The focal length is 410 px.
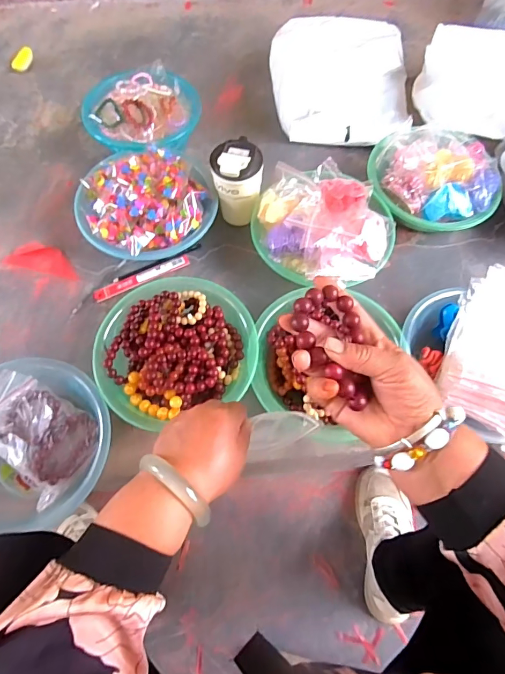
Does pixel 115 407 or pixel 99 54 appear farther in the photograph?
pixel 99 54

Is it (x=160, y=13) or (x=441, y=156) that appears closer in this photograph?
(x=441, y=156)

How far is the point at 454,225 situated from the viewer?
0.730 m

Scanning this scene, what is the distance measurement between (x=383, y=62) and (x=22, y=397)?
38.66 inches

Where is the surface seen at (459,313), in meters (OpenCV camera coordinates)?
(0.324, -0.036, 0.639)

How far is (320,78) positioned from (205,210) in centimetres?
44.9

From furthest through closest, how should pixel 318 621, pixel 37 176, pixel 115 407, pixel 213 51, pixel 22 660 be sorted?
pixel 213 51 > pixel 37 176 > pixel 318 621 > pixel 115 407 > pixel 22 660

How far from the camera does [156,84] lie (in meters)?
0.847

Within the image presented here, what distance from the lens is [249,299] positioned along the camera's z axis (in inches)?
27.21

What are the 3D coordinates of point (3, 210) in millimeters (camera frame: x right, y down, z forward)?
(-482, -245, 790)

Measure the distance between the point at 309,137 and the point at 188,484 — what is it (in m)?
0.773

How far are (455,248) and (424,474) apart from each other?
593 mm

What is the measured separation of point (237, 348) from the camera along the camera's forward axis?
63.0 centimetres

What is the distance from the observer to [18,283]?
28.49 inches

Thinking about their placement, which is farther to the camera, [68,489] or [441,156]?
[441,156]

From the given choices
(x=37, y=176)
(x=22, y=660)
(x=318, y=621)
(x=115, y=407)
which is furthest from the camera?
(x=37, y=176)

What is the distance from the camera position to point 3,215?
2.570 ft

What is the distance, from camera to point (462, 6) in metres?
1.110

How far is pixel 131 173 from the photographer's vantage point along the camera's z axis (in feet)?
2.208

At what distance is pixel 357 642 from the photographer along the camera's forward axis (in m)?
0.678

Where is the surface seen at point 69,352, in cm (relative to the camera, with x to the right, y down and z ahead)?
(-30.2, 2.5, 67.7)

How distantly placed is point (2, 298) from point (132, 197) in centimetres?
29.1

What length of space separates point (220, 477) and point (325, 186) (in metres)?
0.534
